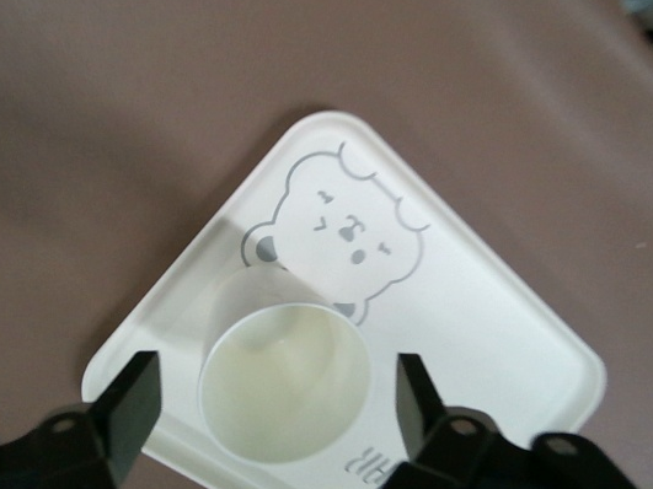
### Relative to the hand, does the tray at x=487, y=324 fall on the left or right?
right

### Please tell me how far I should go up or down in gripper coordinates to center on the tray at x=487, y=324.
down: 32 millimeters

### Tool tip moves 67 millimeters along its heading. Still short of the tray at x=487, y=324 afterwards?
yes

